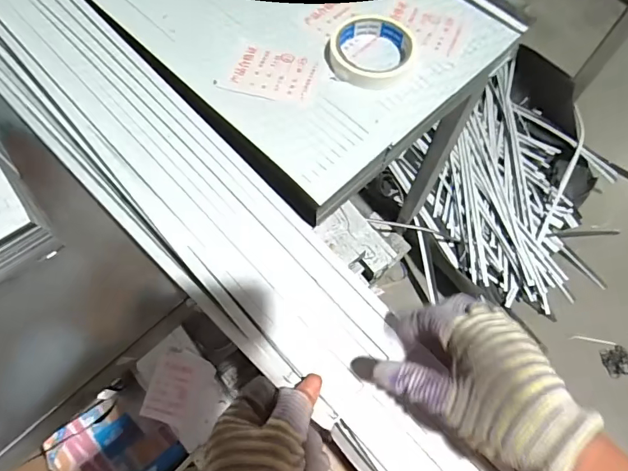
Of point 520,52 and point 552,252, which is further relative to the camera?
point 520,52

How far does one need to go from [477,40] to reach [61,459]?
37.67 inches

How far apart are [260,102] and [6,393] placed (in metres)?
0.36

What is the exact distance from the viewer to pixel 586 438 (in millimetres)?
227

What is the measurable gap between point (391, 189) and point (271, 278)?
1104 millimetres

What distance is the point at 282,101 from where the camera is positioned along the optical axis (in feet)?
1.44

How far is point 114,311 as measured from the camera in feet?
1.39

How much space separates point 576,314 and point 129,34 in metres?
1.40

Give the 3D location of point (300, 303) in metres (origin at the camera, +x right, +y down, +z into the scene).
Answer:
(-0.011, 0.057, 0.355)

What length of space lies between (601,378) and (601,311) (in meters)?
0.20

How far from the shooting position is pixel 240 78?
456 mm

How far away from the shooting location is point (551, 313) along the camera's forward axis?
129.1cm

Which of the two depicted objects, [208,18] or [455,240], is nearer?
[208,18]

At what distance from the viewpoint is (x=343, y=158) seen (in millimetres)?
408

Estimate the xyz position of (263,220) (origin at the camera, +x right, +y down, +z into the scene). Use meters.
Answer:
(-0.046, -0.014, 0.386)

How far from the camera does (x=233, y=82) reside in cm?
45.4

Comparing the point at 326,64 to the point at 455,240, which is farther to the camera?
the point at 455,240

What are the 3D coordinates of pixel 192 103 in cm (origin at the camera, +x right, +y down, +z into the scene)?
(-12.6, -13.7, 44.2)

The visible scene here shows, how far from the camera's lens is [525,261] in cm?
129.2

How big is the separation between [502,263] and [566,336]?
29.2 cm

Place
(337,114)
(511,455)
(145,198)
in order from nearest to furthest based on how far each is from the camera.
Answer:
(511,455)
(145,198)
(337,114)

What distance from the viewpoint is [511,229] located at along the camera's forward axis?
133.1 cm

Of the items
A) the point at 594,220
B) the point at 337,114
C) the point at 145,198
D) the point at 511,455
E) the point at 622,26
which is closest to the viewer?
the point at 511,455
